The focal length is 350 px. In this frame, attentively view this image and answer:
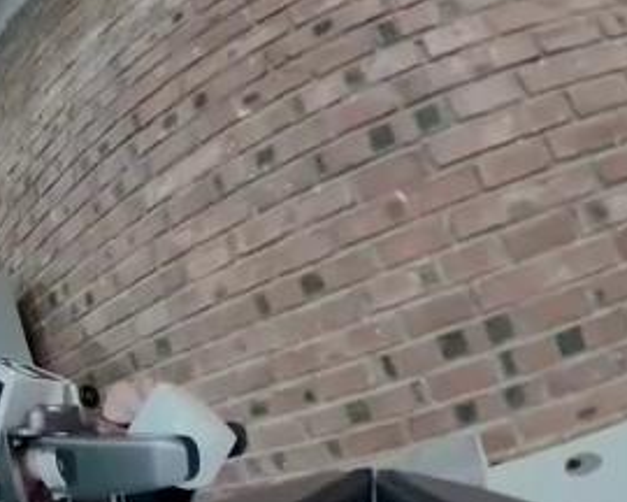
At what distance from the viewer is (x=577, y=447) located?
0.395m

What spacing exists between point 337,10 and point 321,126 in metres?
0.226

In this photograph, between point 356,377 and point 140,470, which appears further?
point 356,377

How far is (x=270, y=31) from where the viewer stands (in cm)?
62.5

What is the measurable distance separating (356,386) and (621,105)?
0.641 meters

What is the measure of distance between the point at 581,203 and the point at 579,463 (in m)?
0.398

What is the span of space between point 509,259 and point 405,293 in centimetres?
17.1

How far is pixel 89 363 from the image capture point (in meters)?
0.801

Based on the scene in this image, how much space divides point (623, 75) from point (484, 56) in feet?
0.771

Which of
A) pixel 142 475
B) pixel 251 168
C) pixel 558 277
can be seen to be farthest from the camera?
pixel 251 168

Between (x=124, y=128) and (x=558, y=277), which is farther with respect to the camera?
(x=124, y=128)

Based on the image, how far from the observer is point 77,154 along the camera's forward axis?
81.4 centimetres

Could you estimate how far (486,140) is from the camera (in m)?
0.486

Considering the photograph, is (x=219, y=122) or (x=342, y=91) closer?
(x=342, y=91)

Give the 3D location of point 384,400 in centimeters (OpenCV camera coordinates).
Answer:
(11.2, 24.8, 53.7)

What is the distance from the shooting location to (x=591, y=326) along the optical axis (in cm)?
42.0

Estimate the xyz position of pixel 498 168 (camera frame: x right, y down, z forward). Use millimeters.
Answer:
(273, -131, 479)

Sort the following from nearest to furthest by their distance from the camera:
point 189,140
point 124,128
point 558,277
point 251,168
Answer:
point 558,277
point 251,168
point 189,140
point 124,128

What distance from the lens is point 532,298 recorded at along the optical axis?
1.496 feet

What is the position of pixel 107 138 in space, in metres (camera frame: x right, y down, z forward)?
(-0.476, -0.262, 0.771)

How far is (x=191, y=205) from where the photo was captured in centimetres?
67.5

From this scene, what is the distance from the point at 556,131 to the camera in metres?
0.447

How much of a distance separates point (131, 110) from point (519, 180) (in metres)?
0.790
